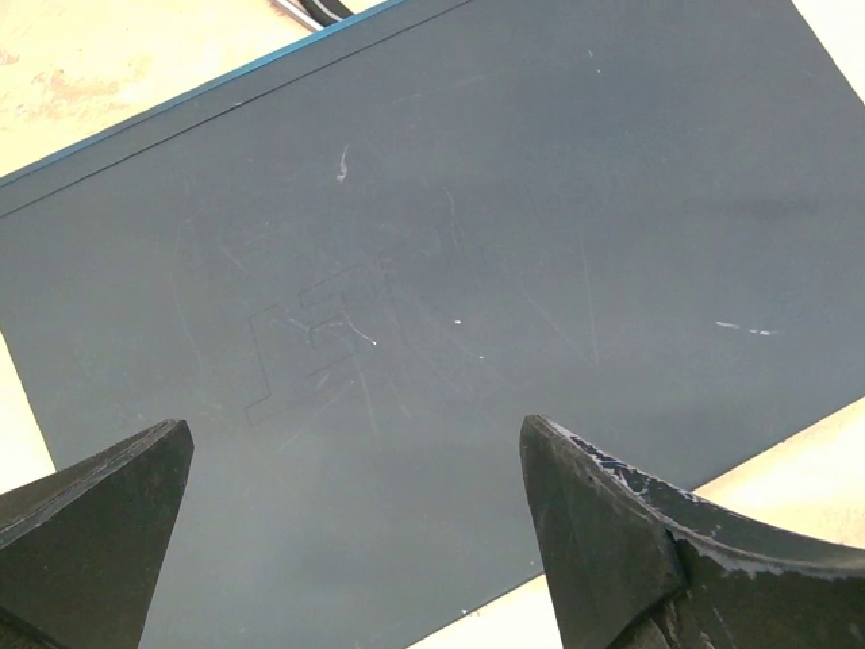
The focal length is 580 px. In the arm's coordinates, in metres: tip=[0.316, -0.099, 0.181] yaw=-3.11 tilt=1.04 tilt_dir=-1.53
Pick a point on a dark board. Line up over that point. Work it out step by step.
Dark board: pixel (557, 208)
Where the gripper would land: (370, 439)
Error right in the picture ≈ 0.092 m
Error up in the picture ≈ 0.112 m
Picture right, in the arm's axes = (cos(yaw), sin(yaw)) = (cos(-3.11), sin(-3.11)) = (-1.000, -0.032)
Picture up, in the arm's axes = (-sin(yaw), cos(yaw)) = (0.032, -1.000)
Move = error right × picture right + error up × picture up = 0.092 × (-1.000, -0.032) + 0.112 × (0.032, -1.000) = (-0.088, -0.115) m
Target = tip + move = (0.316, -0.099) + (-0.088, -0.115) = (0.228, -0.214) m
Distance to move = √((-0.088)² + (-0.115)²) = 0.145 m
Lined up before moving (within 0.02 m)? 0.145 ≥ 0.02, so no
